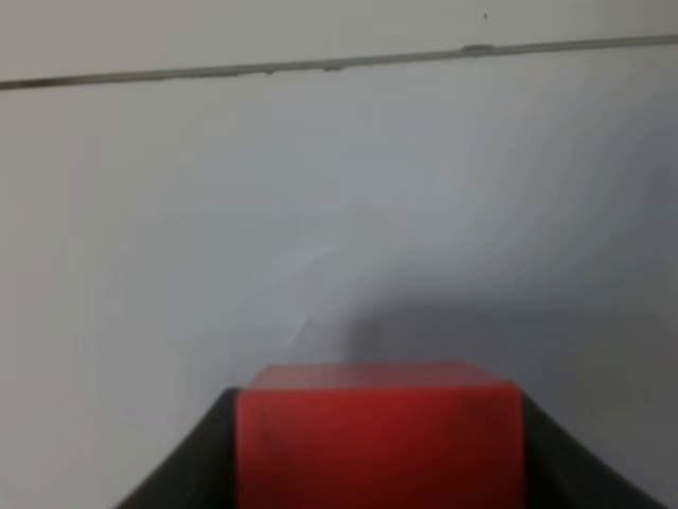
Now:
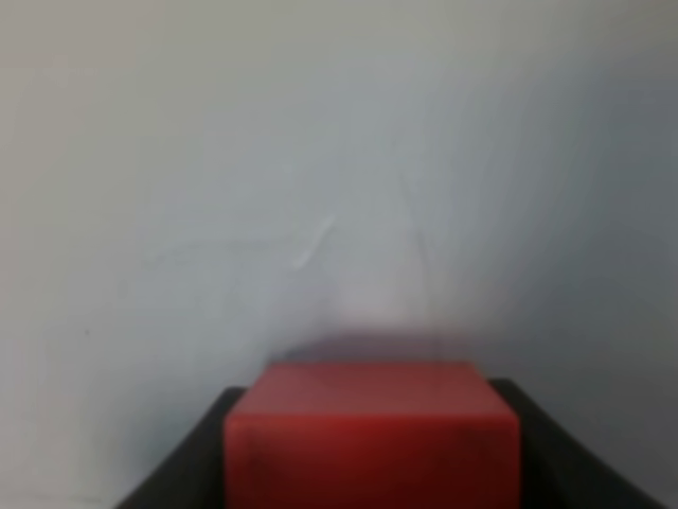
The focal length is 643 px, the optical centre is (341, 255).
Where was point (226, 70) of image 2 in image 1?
[232, 217]
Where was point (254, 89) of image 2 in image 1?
[253, 230]
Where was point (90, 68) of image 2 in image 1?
[134, 215]
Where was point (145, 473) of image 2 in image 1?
on the gripper
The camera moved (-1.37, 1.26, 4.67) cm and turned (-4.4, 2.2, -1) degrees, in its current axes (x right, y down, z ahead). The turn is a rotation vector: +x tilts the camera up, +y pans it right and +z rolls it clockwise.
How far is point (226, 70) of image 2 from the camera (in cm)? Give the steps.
Match in image 1: (232, 217)
Lens distortion: small
Without the rotation = (232, 217) rotated by (4.4, -2.2, 1) degrees = (207, 165)
Disparity in y = 165 − 70 = 95 px
Pixels from centre = 165 − 255 = -90 px
Depth = (focal length × move down − pixels from centre × move ahead) ÷ disparity = (643 × 1.26 − (-90) × 4.67) ÷ 95 = (810.18 − (-420.3)) ÷ 95 = 1230.48 ÷ 95 = 13.0 cm
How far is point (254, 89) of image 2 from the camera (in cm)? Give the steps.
Match in image 1: (253, 230)
Lens distortion: small
Without the rotation = (253, 230) rotated by (4.4, -2.2, 1) degrees = (228, 178)
Disparity in y = 178 − 89 = 89 px
Pixels from centre = 178 − 255 = -77 px
Depth = (focal length × move down − pixels from centre × move ahead) ÷ disparity = (643 × 1.26 − (-77) × 4.67) ÷ 89 = (810.18 − (-359.59)) ÷ 89 = 1169.77 ÷ 89 = 13.1 cm
